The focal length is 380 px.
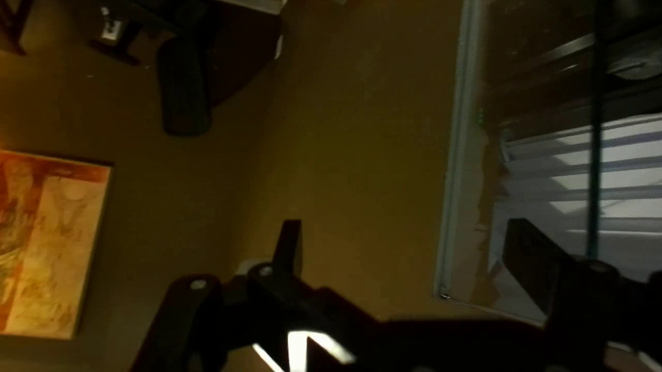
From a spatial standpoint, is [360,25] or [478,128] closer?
[478,128]

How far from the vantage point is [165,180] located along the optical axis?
2.064 meters

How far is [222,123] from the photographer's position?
2.169m

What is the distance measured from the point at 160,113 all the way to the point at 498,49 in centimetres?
194.2

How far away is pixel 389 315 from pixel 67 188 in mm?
1973

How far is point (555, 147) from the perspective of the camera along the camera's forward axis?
1.936ft

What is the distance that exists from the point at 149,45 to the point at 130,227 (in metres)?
1.033

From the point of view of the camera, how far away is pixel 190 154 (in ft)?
6.921

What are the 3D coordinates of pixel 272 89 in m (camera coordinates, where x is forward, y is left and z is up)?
(2.040, 0.327, 0.532)

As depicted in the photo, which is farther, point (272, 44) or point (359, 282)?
point (272, 44)

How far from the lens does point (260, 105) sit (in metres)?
2.224

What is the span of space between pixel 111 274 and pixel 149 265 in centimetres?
18.4

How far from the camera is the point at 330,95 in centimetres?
119.4

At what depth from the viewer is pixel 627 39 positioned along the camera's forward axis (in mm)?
454

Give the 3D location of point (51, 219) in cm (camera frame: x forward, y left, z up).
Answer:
(192.6, 142.8, -16.0)

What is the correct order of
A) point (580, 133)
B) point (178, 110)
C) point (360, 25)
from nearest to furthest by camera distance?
point (580, 133) → point (360, 25) → point (178, 110)

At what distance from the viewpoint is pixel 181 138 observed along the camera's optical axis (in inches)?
83.14
